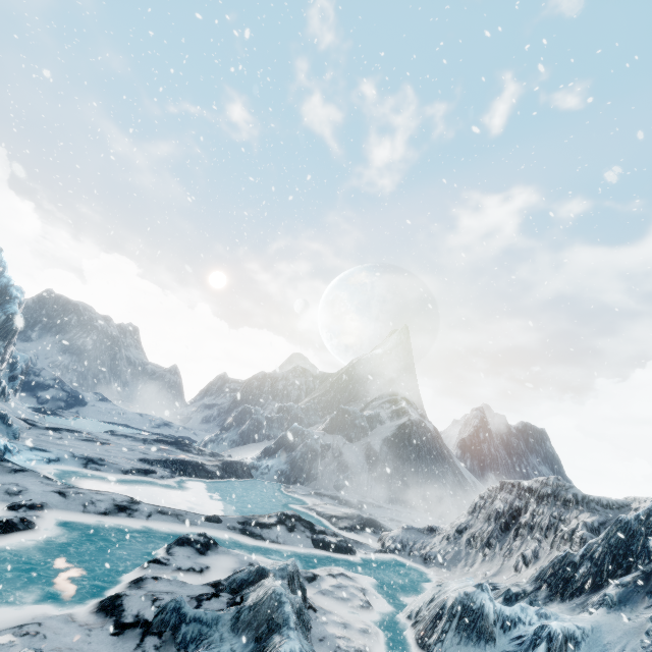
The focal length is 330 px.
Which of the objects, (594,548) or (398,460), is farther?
(398,460)

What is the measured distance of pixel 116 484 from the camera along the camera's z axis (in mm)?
16734

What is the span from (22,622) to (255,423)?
44.1 metres

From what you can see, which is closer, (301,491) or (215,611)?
(215,611)

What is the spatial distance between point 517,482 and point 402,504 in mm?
20133

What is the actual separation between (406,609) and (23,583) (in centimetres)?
963

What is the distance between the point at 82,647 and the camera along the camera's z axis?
5.13 m

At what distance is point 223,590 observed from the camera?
7141 millimetres

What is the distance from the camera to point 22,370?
1356 inches

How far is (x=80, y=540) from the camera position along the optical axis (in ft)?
31.4

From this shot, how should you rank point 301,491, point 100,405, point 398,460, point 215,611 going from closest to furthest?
point 215,611 < point 301,491 < point 398,460 < point 100,405

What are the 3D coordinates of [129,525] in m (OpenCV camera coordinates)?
(-6.81, 6.92, 11.33)

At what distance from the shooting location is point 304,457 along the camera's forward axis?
35.4 meters

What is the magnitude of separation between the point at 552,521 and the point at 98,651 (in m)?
16.9

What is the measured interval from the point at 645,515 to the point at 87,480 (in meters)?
23.0

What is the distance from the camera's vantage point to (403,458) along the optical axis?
127ft

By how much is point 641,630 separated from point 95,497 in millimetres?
16644

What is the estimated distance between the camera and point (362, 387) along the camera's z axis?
61.8 m

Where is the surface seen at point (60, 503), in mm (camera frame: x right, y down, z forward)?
(-9018, 6041, 11078)

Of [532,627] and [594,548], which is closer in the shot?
[532,627]

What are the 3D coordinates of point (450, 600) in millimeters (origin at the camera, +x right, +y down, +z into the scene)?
(3173, 6981, 8289)

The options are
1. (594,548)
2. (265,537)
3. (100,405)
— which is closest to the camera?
(594,548)

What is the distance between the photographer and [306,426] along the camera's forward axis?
53.9m
